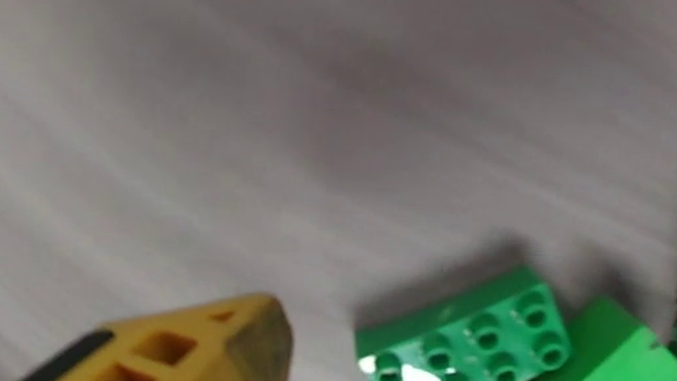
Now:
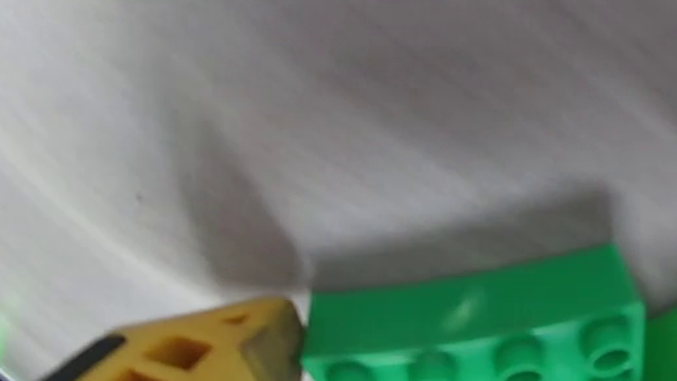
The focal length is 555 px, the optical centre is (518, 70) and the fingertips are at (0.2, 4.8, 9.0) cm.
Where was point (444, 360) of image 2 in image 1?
[440, 338]
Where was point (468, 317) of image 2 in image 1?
[450, 313]
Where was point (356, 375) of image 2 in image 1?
[390, 360]
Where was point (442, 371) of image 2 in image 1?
[440, 343]
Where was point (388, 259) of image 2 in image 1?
[398, 299]
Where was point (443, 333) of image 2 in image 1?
[437, 324]
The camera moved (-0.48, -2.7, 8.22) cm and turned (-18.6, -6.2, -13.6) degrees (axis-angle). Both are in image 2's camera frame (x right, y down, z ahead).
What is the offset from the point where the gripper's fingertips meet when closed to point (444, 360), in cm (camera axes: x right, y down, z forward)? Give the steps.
Same point in image 1: (440, 338)
Lens distortion: small
With the camera's turn undone = (440, 338) rotated by (18.6, 6.2, 13.6) degrees = (470, 123)
Shift in y = 123 − 360 = -237 px
Pixels from centre = 123 − 70 = 53 px
Depth = (focal length × move down − pixels from centre × move ahead) ÷ shift = (555 × (-2.7) − 53 × 8.22) ÷ (-237) = (-1498.5 − 435.66) ÷ (-237) = -1934.16 ÷ (-237) = 8.2 cm
Right of the camera ≈ -1.2 cm
Down from the camera ≈ 4.9 cm
Offset = (right, down, depth) − fingertips = (-1.2, 4.9, 8.2) − (0.2, 4.8, 9.0) = (-1.4, 0.1, -0.8) cm
Is that point where the fingertips would close? yes
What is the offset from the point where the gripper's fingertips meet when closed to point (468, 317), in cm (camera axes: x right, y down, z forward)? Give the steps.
Same point in image 1: (450, 313)
Lens distortion: small
With the camera's turn undone = (450, 313) rotated by (18.6, 6.2, 13.6) degrees = (483, 105)
Shift in y = 105 − 317 = -212 px
Pixels from centre = 105 − 70 = 35 px
Depth = (focal length × move down − pixels from centre × move ahead) ÷ shift = (555 × (-2.7) − 35 × 8.22) ÷ (-212) = (-1498.5 − 287.7) ÷ (-212) = -1786.2 ÷ (-212) = 8.4 cm
Right of the camera ≈ -0.8 cm
Down from the camera ≈ 4.1 cm
Offset = (right, down, depth) − fingertips = (-0.8, 4.1, 8.4) − (0.2, 4.8, 9.0) = (-1.0, -0.7, -0.6) cm
Is that point where the fingertips would close? yes
